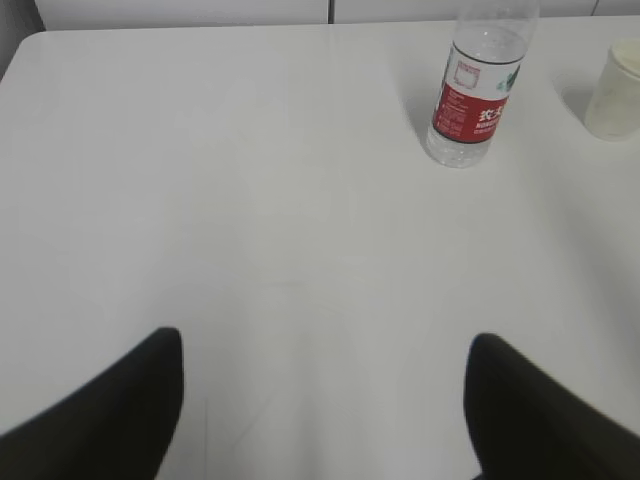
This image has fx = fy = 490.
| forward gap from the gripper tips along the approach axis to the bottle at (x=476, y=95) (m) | 0.333 |
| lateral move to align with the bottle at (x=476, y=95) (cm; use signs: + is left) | -12.9 |
